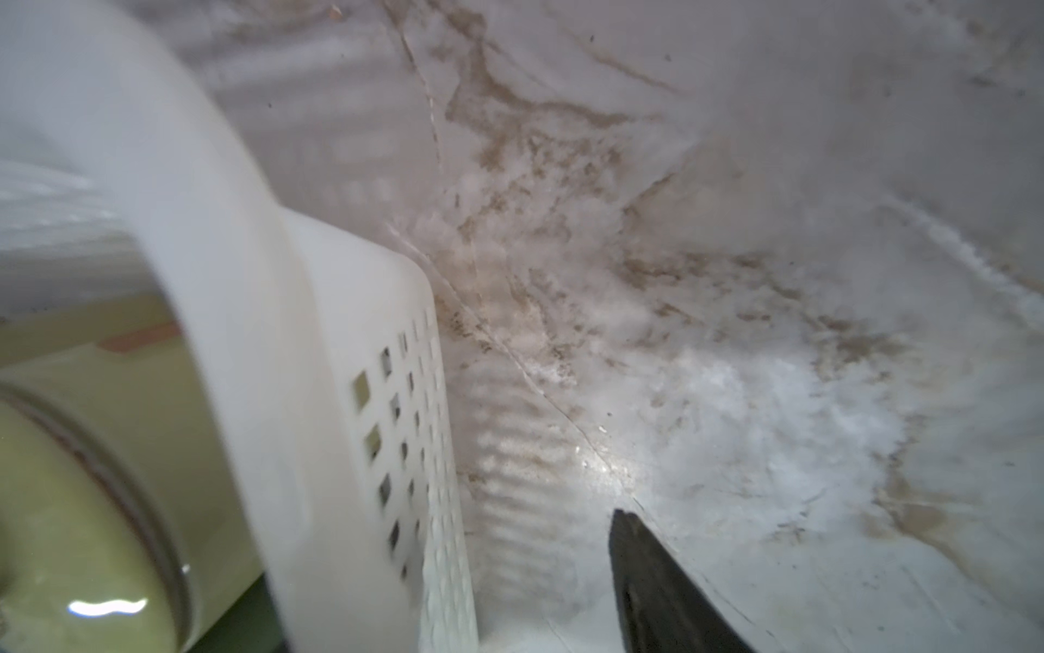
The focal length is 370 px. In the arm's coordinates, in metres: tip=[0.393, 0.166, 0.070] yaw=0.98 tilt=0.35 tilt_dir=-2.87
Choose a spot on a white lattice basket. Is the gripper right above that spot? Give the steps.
White lattice basket: at (375, 542)
Where the gripper would land: (553, 429)
Error right in the image ≈ -0.014 m
Error up in the image ≈ 0.025 m, ignoring height (the point only appears below the landing spot because of the viewpoint)
Image right, in the arm's axes = (cos(yaw), sin(yaw)) = (cos(0.98), sin(0.98)) = (0.557, 0.830)
Image up, in the arm's axes = (-sin(yaw), cos(yaw)) = (-0.830, 0.557)
Move = error right * image right + error up * image up = -0.014 * (0.557, 0.830) + 0.025 * (-0.830, 0.557) = (-0.029, 0.002) m
New position = tip + move = (0.393, 0.166) + (-0.029, 0.002) = (0.364, 0.168) m
Length of the move = sqrt((-0.029)^2 + 0.002^2) = 0.029 m
Lined up (within 0.02 m)? 0.029 >= 0.02, so no
